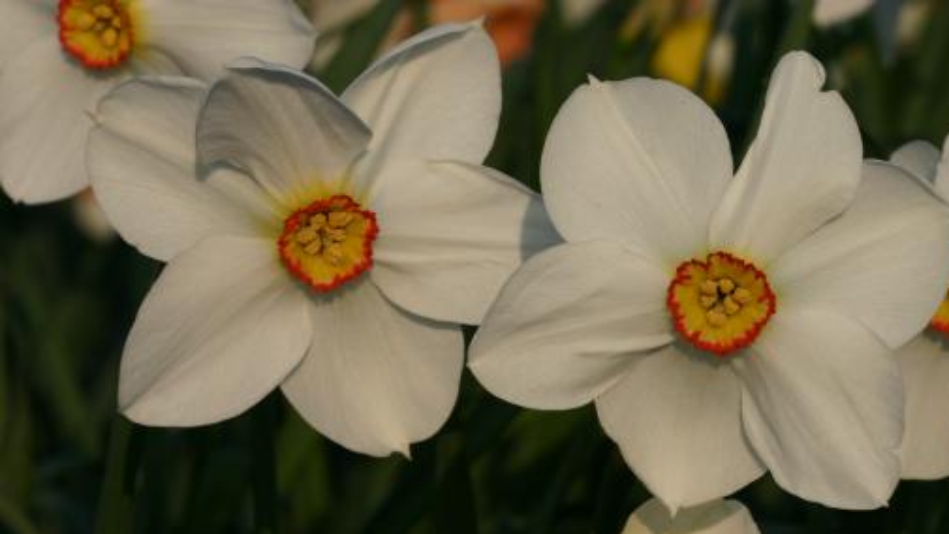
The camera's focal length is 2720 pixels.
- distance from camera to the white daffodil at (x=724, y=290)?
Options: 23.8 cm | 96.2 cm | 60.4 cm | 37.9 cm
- 37.9 cm
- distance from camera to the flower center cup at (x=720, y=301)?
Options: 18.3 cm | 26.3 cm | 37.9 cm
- 37.9 cm
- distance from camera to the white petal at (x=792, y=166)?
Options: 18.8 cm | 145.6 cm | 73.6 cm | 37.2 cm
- 37.2 cm
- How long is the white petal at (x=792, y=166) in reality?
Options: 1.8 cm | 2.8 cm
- 2.8 cm
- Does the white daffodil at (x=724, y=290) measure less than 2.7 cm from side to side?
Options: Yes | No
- No
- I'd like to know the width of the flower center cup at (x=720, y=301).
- 1.5 cm
